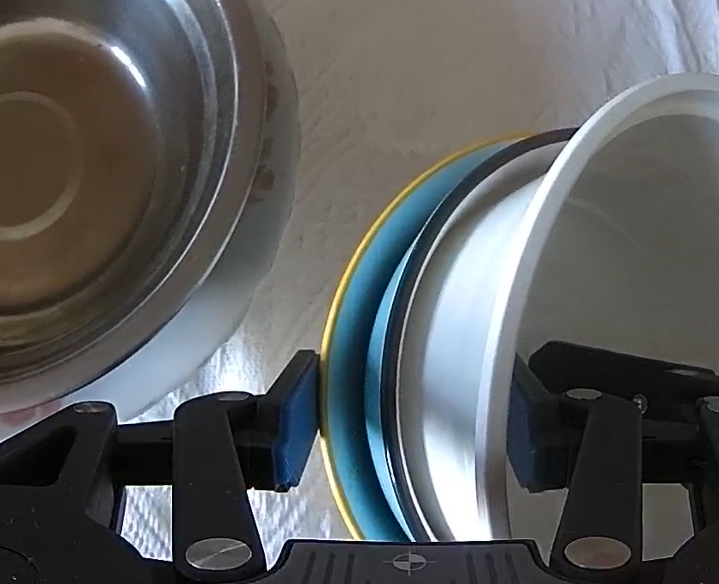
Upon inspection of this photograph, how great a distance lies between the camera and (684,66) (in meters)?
0.29

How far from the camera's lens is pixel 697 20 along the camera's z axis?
0.30m

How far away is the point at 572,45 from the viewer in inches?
10.67

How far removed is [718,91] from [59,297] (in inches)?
7.94

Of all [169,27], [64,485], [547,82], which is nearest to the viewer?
[64,485]

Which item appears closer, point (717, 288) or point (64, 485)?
point (64, 485)

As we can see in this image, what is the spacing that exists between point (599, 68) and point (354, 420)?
0.23 m

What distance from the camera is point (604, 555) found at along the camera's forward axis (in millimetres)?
63

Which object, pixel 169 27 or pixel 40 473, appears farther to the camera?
pixel 169 27

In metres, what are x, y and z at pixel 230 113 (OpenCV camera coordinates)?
(-0.036, -0.049, 0.171)

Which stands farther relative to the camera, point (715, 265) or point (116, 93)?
point (116, 93)

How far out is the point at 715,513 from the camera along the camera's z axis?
0.233 ft

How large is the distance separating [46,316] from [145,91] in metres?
0.09

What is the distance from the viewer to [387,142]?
9.46 inches

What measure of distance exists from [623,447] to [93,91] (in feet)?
0.66

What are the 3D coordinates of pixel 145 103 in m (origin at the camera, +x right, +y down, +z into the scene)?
(-0.076, -0.064, 0.209)

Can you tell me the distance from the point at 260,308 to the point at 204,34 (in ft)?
0.30

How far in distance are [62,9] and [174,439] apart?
0.577 ft

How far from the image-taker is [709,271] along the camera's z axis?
17.0 centimetres

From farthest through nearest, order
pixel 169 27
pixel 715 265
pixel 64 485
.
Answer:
pixel 169 27 → pixel 715 265 → pixel 64 485

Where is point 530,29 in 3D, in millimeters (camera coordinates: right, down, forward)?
(77, -119, 267)

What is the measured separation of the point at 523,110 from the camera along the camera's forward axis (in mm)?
258

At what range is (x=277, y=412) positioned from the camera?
0.10 m
